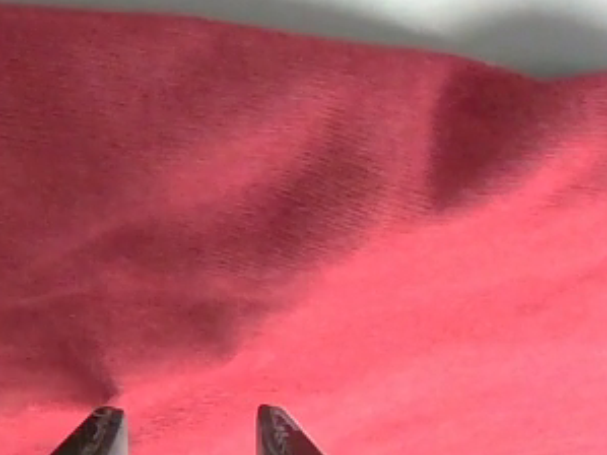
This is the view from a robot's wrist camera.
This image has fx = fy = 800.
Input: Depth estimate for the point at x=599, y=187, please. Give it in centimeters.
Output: Approximately 13.7 centimeters.
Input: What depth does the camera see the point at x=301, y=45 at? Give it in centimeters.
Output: Maybe 11.1 centimeters.
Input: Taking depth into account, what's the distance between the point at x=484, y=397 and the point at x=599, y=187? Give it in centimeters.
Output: Approximately 8.5 centimeters.
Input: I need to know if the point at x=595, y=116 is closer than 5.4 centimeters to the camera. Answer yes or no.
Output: No.
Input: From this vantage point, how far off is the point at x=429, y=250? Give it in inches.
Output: Depth: 5.4 inches.
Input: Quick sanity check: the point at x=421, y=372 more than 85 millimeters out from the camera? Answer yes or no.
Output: Yes.
